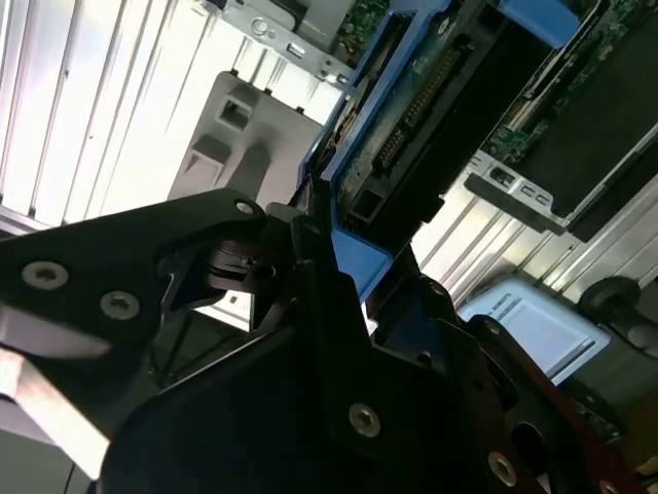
Q: Check which of point (206, 253) and point (209, 328) is farther from the camera.
A. point (209, 328)
B. point (206, 253)
A: A
Q: Please tell me the depth of point (644, 156) as seen from the camera.
A. 11.9 in
B. 6.0 in
A: A
Q: What's the depth to point (486, 403)?
A. 3.1 in
B. 6.5 in
C. 0.7 in
D. 1.5 in
A: A
Q: Point (58, 469) — depth?
A. 171.4 in
B. 19.6 in
C. 83.2 in
D. 40.4 in
A: D
Q: what is distance of point (616, 206) to the camera
A. 12.5 in
B. 6.5 in
A: A
Q: Tell me how far into the scene point (208, 394) sits, measured from the camera.
A. 2.5 in
B. 4.5 in
A: A
